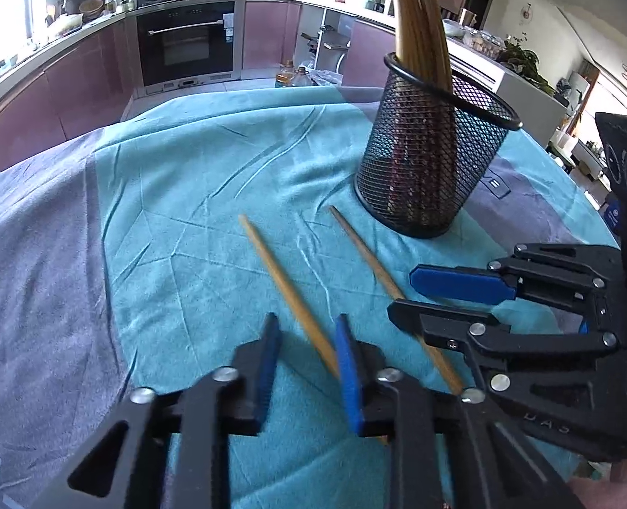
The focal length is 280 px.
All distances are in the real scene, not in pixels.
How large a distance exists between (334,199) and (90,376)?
174 millimetres

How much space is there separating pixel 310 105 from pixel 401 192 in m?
0.149

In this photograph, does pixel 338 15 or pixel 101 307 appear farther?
pixel 338 15

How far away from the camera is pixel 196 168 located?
0.173m

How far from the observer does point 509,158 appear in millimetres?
282

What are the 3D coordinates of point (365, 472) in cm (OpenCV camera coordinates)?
(2.3, 9.2, 8.9)

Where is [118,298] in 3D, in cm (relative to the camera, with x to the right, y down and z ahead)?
(-9.9, 2.2, 11.4)

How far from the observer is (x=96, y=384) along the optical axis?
0.087 meters

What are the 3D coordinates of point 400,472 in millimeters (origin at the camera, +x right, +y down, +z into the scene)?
(19, 46, 43)

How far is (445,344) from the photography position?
101mm

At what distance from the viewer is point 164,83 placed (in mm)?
1635

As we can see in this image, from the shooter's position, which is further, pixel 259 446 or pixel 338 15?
pixel 338 15

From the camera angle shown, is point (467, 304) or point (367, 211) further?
point (367, 211)

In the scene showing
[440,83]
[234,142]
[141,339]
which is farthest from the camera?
[234,142]

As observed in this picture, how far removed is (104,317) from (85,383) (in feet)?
0.119

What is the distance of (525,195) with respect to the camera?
0.774 feet

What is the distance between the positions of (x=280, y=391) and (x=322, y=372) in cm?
2.0

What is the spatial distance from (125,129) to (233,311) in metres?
0.191

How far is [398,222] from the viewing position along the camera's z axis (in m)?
0.166

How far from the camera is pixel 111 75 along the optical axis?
1.057 metres

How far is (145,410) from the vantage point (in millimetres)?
55

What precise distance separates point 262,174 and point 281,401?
14.0 centimetres

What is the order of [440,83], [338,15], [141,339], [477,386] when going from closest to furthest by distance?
[477,386]
[141,339]
[440,83]
[338,15]
